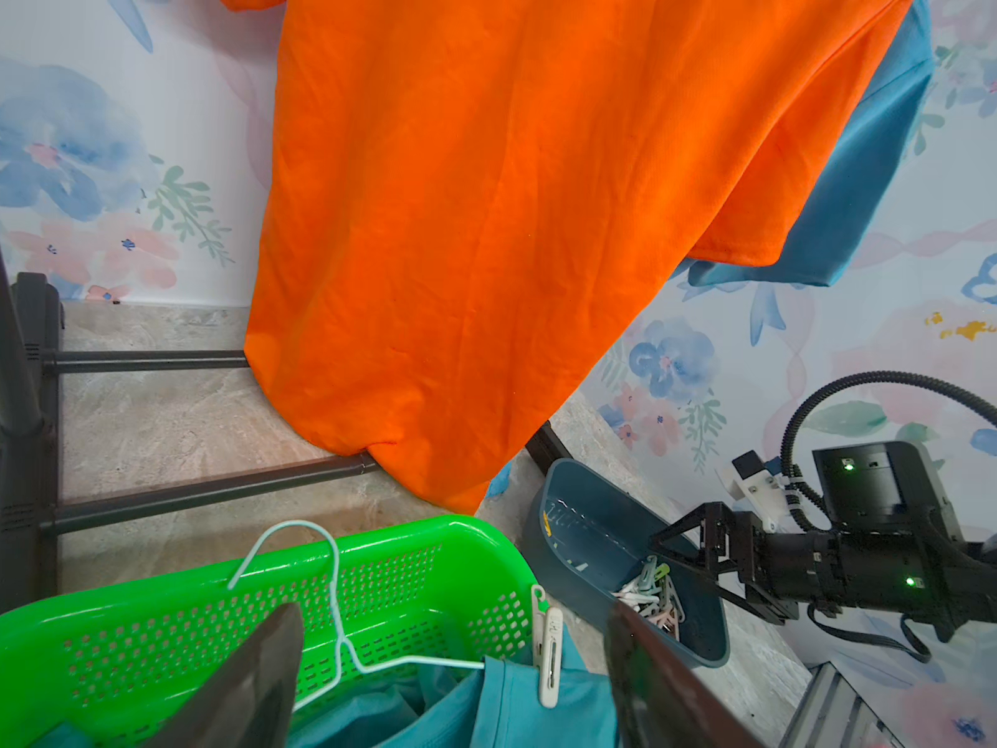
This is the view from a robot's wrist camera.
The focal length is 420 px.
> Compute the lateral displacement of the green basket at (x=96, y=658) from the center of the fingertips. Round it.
Left by 0.20 meters
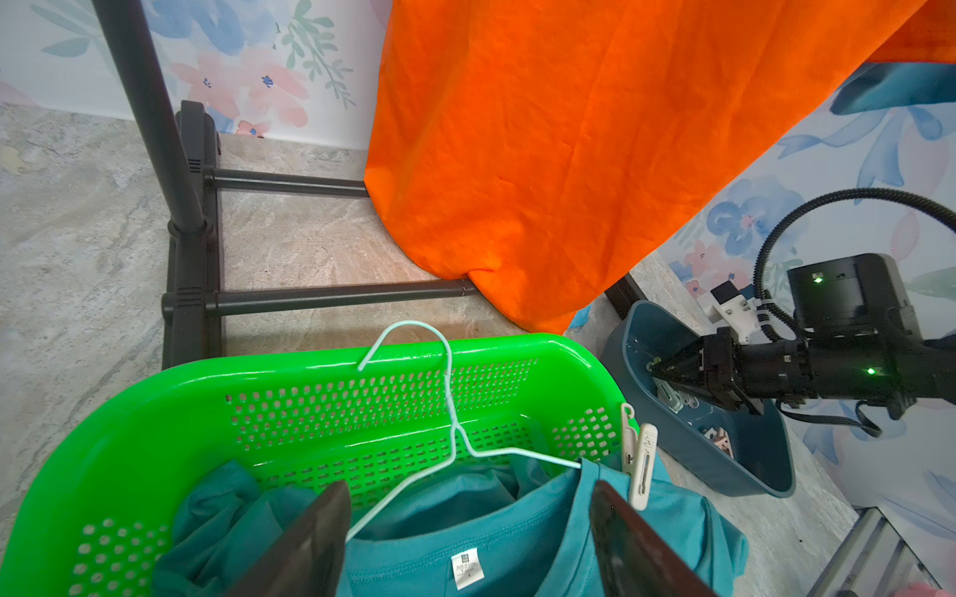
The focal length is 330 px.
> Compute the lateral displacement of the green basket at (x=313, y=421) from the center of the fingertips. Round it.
Left by 0.12 meters
